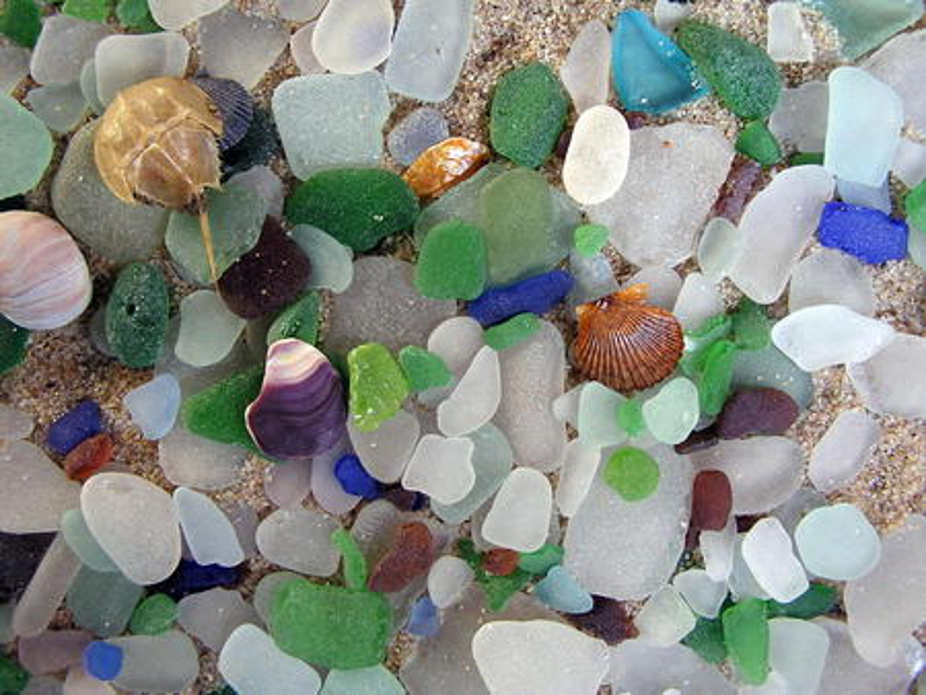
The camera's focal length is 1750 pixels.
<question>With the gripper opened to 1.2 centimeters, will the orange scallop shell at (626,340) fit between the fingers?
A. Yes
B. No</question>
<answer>B</answer>
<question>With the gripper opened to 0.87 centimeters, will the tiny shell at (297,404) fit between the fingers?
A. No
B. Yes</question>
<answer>A</answer>
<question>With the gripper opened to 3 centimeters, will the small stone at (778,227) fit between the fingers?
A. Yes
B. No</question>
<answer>A</answer>
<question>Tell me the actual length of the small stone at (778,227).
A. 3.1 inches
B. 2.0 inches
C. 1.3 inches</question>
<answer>C</answer>
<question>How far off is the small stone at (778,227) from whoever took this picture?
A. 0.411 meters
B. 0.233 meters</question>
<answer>A</answer>
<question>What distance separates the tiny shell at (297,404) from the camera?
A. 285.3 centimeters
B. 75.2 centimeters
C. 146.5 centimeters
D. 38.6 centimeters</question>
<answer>D</answer>
